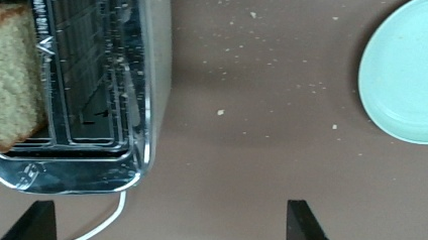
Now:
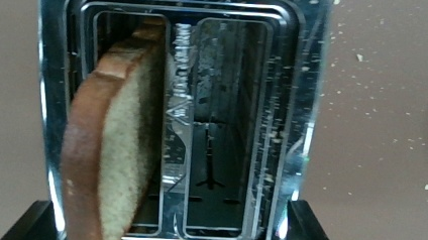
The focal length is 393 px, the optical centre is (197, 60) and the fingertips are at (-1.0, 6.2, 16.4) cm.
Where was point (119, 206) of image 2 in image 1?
[7, 113]
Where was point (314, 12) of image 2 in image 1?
out of view
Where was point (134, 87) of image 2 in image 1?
[13, 30]
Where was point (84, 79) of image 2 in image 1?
out of view
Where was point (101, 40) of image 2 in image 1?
out of view
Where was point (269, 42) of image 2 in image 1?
out of view
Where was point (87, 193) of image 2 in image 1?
out of view
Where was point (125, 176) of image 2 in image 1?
[11, 94]
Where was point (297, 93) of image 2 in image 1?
[123, 24]
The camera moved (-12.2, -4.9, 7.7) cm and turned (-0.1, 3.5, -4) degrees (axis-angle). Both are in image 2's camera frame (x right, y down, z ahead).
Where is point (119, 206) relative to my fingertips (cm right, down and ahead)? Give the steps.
In image 1: (7, 113)
Lens distortion: small
Corrected for the turn = (7, 113) rotated by (0.1, -3.5, 4) degrees = (-27, 99)
Parallax in x = -27 - 119 = -146 px
Pixels from centre = -27 - 197 = -224 px
Depth = (focal length × move right - pixels from centre × move ahead) / parallax = (393 × (-12.2) - (-224) × 7.7) / (-146) = (-4794.6 - (-1724.8)) / (-146) = -3069.8 / (-146) = 21.0 cm
Right of the camera = (x - centre x) × depth / focal length = (119 - 197) × 21.0 / 393 = -4.2 cm
Down from the camera = (y - centre y) × depth / focal length = (206 - 60) × 21.0 / 393 = 7.8 cm
From the fingertips = (right, down, depth) - fingertips = (-4.2, 7.8, 21.0) - (-1.0, 6.2, 16.4) = (-3.2, 1.6, 4.6) cm
Between the fingers? no
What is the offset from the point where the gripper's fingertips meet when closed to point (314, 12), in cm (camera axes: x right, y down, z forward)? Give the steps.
In image 1: out of view, so can't triangulate
Depth ≈ 19.4 cm
Right of the camera = (x - centre x) × depth / focal length = (314 - 197) × 19.4 / 393 = 5.8 cm
Down from the camera = (y - centre y) × depth / focal length = (12 - 60) × 19.4 / 393 = -2.4 cm
From the fingertips = (right, down, depth) - fingertips = (5.8, -2.4, 19.4) - (-1.0, 6.2, 16.4) = (6.8, -8.6, 3.0) cm
Between the fingers? no
